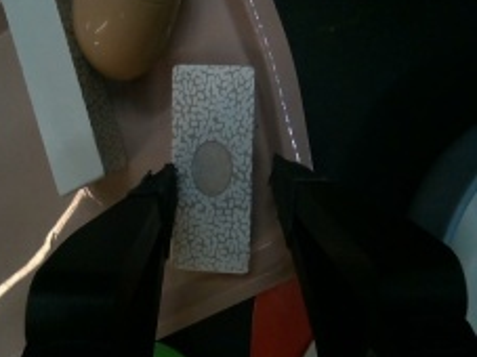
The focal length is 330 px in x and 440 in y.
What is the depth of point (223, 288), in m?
0.156
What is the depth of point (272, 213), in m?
0.154
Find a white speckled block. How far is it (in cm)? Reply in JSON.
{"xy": [213, 106], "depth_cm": 13.9}
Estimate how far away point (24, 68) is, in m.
0.118
